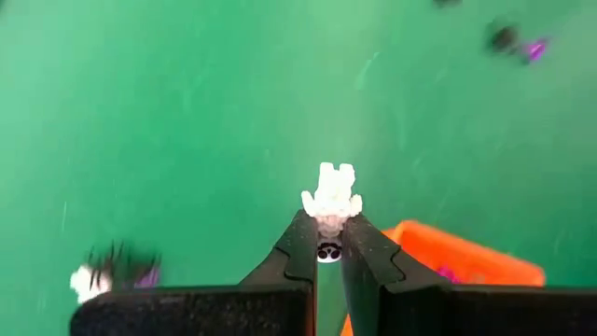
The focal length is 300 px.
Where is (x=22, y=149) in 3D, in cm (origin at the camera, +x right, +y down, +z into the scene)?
(-18.9, -1.4, 20.3)

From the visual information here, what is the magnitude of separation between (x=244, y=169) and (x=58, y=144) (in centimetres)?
12.9

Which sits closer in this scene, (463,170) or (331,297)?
(331,297)

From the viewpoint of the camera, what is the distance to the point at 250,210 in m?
0.227

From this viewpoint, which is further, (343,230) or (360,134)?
(360,134)

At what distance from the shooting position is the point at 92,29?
213 millimetres

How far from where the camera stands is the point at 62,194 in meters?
0.206

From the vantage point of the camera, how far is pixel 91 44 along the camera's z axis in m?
0.213

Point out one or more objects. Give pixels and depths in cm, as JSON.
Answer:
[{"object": "tiny white trinket", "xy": [328, 194], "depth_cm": 10.1}]

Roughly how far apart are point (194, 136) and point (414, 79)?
0.184 metres

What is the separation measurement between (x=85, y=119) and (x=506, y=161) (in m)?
0.340

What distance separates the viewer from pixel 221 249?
8.78 inches

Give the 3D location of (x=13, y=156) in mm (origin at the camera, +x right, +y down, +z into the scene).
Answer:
(-195, -10, 202)

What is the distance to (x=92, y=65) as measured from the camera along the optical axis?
0.697ft

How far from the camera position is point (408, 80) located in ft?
0.828

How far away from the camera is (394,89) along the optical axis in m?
0.250

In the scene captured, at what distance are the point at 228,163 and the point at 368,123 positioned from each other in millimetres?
116

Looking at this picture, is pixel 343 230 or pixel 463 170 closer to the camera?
pixel 343 230
